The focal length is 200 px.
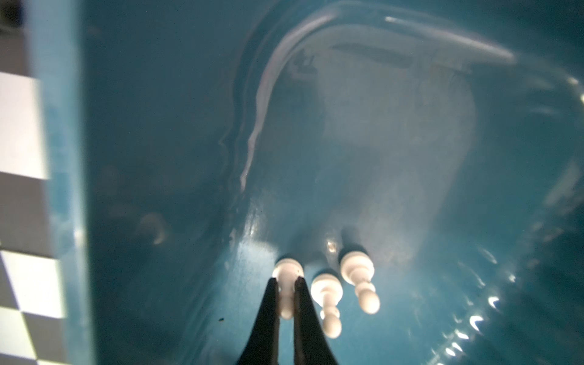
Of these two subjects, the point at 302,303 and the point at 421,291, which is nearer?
the point at 302,303

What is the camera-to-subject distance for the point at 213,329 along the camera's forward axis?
12.0cm

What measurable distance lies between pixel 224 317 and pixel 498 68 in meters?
0.17

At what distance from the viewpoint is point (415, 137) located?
0.273ft

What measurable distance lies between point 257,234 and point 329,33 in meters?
0.09

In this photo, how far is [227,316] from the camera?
120 mm

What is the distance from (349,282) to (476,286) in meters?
0.06

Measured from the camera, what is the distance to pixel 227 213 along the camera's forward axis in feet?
0.31

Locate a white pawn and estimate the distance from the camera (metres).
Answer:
(287, 268), 0.102 metres

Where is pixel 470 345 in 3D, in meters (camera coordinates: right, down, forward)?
(0.101, 0.087, 0.110)

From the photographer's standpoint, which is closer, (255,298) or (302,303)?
(302,303)

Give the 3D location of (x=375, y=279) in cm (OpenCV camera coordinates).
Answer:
(4.8, 5.2, 10.6)

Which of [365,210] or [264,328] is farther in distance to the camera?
[365,210]

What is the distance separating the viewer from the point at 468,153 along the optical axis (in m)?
0.08

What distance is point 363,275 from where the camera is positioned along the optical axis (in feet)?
0.31

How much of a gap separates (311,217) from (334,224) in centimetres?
1.2

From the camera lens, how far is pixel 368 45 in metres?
0.07

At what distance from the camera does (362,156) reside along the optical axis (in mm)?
87
